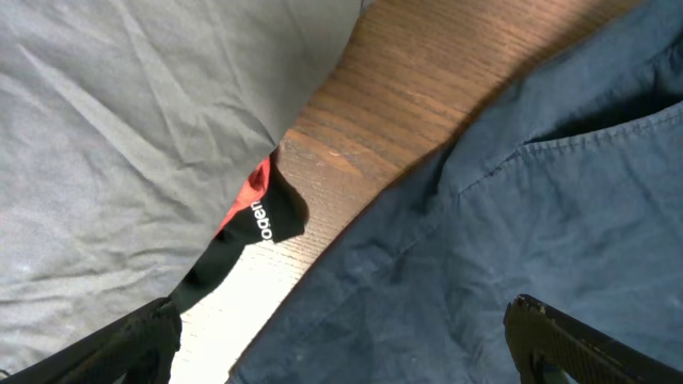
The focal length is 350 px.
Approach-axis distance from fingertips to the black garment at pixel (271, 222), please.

Roughly 128 mm ahead of the tips.

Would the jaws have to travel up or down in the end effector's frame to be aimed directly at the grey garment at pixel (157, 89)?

It's up.

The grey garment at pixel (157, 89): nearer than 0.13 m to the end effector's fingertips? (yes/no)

No

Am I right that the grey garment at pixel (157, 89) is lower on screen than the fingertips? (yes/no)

No.

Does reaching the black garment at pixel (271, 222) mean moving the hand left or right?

The black garment at pixel (271, 222)? left.

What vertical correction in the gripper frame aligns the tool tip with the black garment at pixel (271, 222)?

Shift 48 mm down.

